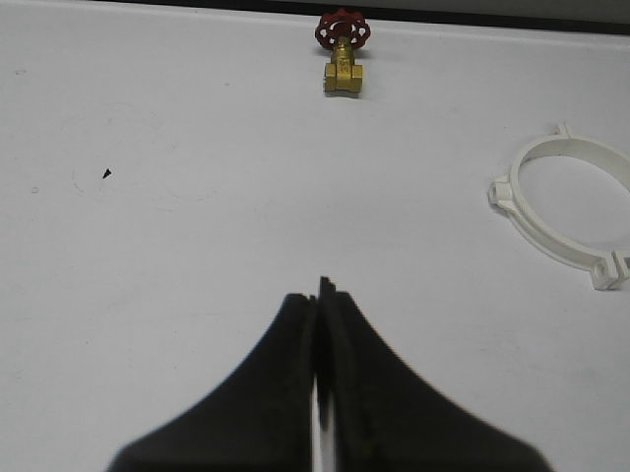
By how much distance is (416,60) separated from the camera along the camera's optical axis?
0.493 metres

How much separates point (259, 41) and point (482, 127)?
9.26 inches

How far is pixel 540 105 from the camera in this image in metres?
0.467

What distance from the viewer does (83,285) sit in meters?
0.326

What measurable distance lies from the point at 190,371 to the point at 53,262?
0.413ft

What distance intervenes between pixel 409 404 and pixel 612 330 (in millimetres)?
332

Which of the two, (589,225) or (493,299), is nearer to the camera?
(493,299)

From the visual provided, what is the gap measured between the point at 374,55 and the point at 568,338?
315 millimetres

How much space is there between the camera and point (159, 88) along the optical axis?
0.440 m

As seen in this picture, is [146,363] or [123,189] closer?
[146,363]

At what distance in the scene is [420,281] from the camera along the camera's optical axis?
347 millimetres

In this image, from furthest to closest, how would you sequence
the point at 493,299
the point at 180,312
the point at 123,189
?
the point at 123,189, the point at 493,299, the point at 180,312

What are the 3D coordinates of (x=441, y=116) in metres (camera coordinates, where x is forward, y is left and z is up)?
(0.449, -0.116, 0.091)

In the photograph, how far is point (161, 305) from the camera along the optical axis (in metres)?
0.322

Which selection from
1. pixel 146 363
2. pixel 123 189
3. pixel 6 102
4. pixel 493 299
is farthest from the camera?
pixel 6 102

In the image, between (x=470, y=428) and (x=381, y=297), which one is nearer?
(x=470, y=428)

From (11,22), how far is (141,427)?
1.381 feet

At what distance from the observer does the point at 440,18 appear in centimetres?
53.7

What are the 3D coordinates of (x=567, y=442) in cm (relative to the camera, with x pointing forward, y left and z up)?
(29.2, -15.1, -13.7)

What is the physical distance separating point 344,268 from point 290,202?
0.231 ft

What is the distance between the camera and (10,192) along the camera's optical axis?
364mm

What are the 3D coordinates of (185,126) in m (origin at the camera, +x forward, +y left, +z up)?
(0.417, 0.112, 0.076)

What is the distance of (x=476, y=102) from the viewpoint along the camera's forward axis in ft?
1.519
